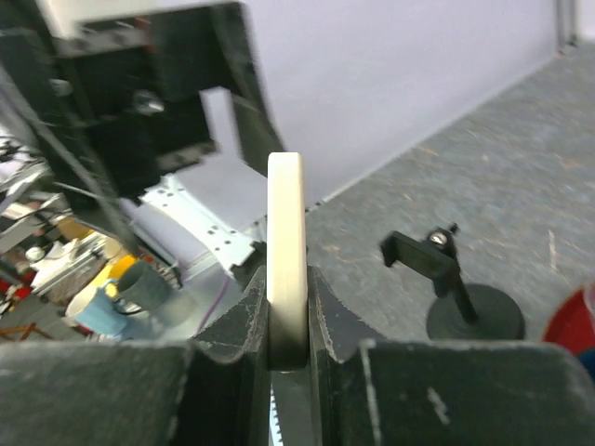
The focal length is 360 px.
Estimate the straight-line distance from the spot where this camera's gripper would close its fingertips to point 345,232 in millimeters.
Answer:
555

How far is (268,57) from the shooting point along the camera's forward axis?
68.3 centimetres

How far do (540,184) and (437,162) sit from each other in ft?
0.630

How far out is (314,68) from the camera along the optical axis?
71.4 cm

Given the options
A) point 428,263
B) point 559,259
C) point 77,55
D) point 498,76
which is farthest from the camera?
point 498,76

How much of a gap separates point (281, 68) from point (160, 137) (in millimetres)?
522

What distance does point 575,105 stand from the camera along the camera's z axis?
0.618 metres

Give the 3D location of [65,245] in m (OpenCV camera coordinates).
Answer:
(-0.875, 0.083, 1.368)

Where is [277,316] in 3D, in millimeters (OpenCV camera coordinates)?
(-5, 26, 103)

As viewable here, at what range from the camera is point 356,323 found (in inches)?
3.45

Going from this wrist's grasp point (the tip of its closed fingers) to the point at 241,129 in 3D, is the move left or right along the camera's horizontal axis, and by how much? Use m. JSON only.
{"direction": "left", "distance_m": 0.034}

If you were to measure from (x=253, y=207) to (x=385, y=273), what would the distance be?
389 mm

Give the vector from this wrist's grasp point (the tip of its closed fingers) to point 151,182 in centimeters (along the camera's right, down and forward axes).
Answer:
(-9.5, -4.8, 9.3)

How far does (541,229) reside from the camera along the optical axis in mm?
498

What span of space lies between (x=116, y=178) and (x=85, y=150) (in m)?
0.052

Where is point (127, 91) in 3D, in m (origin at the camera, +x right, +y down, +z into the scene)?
(-0.102, -0.080, 0.219)

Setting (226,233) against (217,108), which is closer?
(226,233)

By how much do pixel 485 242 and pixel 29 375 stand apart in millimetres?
579

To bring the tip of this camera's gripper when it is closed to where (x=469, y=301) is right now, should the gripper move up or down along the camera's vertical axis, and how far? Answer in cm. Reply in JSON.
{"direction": "down", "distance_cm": 6.9}

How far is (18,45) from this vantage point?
0.169m

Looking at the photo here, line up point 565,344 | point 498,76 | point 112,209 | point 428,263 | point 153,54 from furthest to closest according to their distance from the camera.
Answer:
point 498,76
point 565,344
point 428,263
point 153,54
point 112,209

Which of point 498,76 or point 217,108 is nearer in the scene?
point 217,108

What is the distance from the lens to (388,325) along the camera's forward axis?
51.6 centimetres

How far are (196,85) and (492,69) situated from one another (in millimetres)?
791

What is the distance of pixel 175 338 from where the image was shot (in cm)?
73.3

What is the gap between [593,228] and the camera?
18.22 inches
